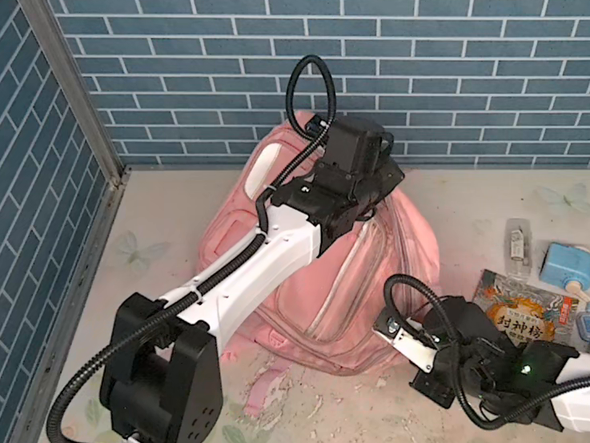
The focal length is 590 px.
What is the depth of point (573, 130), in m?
1.214
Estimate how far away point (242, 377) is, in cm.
93.7
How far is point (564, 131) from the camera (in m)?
1.204
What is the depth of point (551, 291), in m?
1.038
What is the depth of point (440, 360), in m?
0.725
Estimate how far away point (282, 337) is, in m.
0.943
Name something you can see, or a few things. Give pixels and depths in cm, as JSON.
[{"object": "blue pencil sharpener", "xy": [563, 263], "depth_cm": 102.5}, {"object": "clear plastic eraser case", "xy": [519, 231], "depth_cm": 111.6}]
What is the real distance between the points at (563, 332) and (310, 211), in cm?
56.1
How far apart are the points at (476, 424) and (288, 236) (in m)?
0.285
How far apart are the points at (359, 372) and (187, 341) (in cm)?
43.7
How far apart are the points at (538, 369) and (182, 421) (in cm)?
34.7
